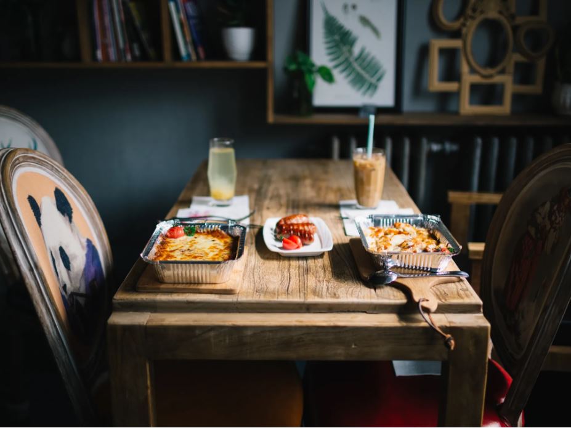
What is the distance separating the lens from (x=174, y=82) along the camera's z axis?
2817 mm

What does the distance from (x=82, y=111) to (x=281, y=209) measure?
162 centimetres

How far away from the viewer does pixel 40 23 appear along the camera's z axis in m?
2.68

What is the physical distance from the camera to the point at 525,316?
118cm

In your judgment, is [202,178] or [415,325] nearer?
[415,325]

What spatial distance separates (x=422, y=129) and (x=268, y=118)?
805 mm

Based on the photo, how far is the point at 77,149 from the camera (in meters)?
2.90

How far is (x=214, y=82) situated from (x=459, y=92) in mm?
1175

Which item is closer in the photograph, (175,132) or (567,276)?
(567,276)

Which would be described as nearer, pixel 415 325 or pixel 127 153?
pixel 415 325

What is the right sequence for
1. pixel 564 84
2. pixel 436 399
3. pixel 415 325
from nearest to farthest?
pixel 415 325, pixel 436 399, pixel 564 84

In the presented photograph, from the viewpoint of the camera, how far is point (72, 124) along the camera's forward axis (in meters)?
2.87

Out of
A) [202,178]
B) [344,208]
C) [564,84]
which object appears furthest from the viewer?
[564,84]

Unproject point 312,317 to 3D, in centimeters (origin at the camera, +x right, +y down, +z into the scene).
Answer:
(5, 18, 103)

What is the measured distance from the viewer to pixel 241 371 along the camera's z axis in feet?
4.42

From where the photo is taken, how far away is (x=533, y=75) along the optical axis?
108 inches

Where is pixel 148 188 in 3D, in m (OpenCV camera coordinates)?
(-0.70, -0.13, 2.96)

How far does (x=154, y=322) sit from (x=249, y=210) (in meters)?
0.69

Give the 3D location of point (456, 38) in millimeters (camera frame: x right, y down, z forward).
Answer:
(811, -832, 2717)

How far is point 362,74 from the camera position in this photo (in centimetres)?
276

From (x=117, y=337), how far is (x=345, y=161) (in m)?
1.56

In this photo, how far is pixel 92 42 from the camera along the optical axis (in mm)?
2608

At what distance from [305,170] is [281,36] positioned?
2.88ft
